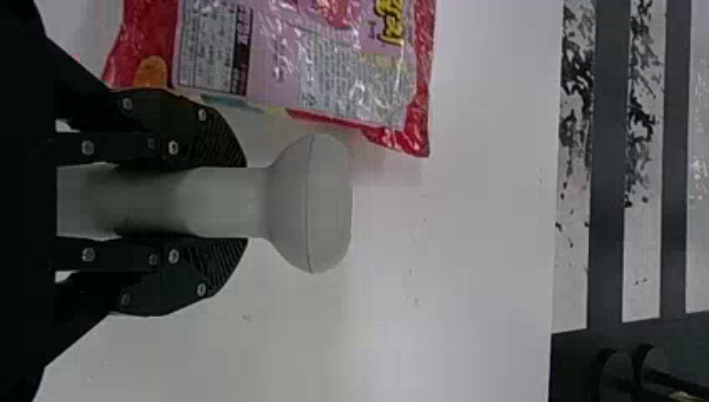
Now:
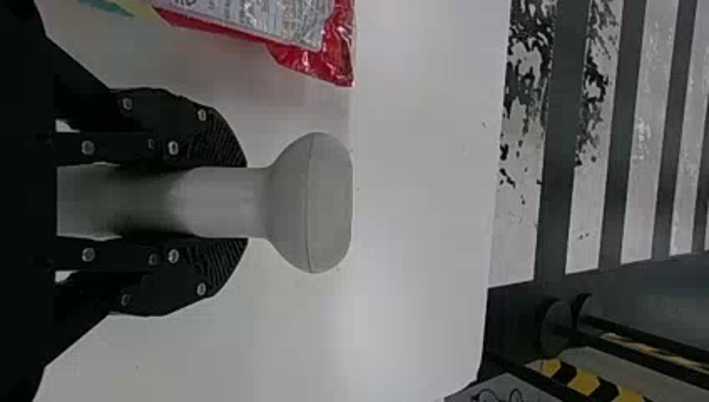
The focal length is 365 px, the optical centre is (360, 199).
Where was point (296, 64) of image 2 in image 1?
[384, 141]
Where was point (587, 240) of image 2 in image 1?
[645, 286]
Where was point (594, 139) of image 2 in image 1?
[644, 179]
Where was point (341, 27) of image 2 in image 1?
[420, 109]
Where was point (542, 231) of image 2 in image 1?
[593, 276]
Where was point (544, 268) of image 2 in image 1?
[598, 316]
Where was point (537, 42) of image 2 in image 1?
[577, 86]
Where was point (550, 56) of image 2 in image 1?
[592, 98]
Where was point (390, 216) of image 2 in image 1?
[457, 269]
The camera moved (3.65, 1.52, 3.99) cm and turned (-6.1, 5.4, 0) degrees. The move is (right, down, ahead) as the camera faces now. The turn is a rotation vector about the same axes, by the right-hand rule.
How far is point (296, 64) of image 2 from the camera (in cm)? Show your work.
Same point in image 1: (384, 141)
Lens distortion: small
Corrected for the turn = (384, 141) rotated by (6.1, -5.4, 0) degrees = (350, 100)
Disparity in x = 350 - 296 = 54 px
Pixels from centre = 350 - 360 = -10 px
Depth = (focal length * move right - pixels from centre * move ahead) / disparity = (365 * 3.65 - (-10) * 3.99) / 54 = (1332.25 - (-39.9)) / 54 = 1372.15 / 54 = 25.4 cm
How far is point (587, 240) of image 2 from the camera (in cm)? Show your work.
Same point in image 1: (645, 286)
Lens distortion: small
Corrected for the turn = (645, 286) rotated by (6.1, -5.4, 0) degrees = (589, 242)
Disparity in x = 589 - 587 = 2 px, too small to triangulate
Depth by eye ≈ 216.6 cm
